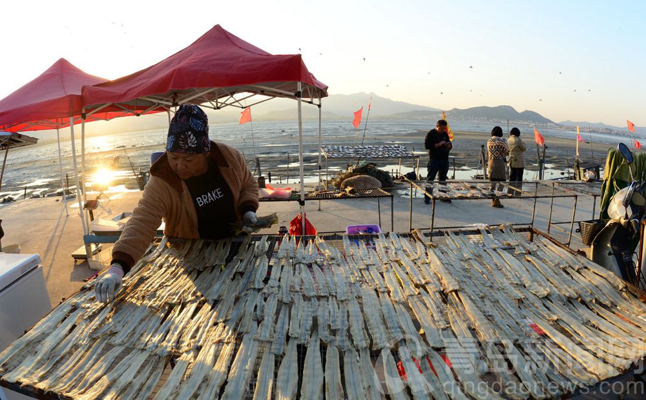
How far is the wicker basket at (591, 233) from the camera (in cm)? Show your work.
Edges: (601, 220), (583, 244)
Physical size ≈ 32.8 cm
Size in pixels = √((601 − 583)² + (244 − 220)²) = 30 px
Focal length ≈ 330 px
Depth = focal length × physical size / size in pixels = 330 × 32.8 / 30 = 360.8 cm
